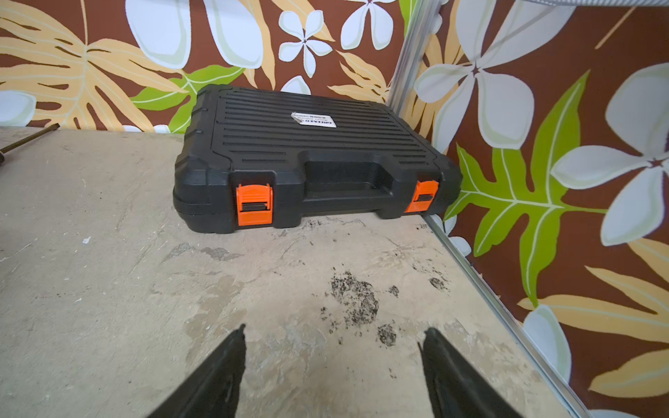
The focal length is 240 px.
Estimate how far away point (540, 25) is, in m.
0.28
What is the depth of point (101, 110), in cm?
39.0
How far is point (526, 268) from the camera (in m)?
0.31
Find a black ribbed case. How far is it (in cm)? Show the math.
Pixel: (308, 155)
Edges: (176, 159), (449, 159)
Size in the image = 449 - 176 = 273 px
Real size ≈ 35.1 cm
Depth = focal length * real size / size in the image = 240 * 35.1 / 273 = 30.9 cm
